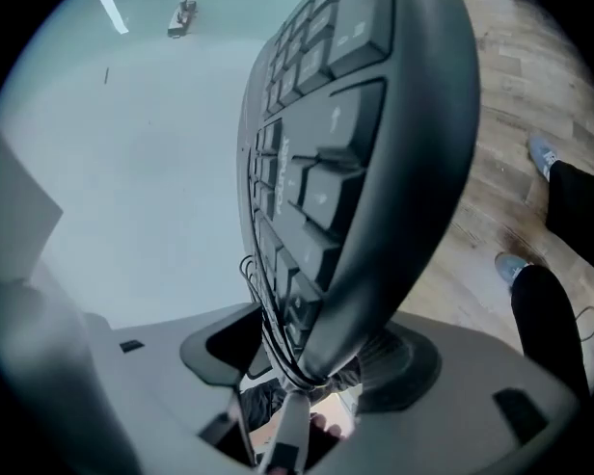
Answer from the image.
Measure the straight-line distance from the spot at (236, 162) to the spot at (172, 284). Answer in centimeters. 97.5cm.
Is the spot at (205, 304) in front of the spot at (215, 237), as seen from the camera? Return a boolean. False
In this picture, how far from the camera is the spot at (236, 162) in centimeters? 61.3cm.
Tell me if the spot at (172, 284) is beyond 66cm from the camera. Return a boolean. True
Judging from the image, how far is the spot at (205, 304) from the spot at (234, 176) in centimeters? 110.4cm.
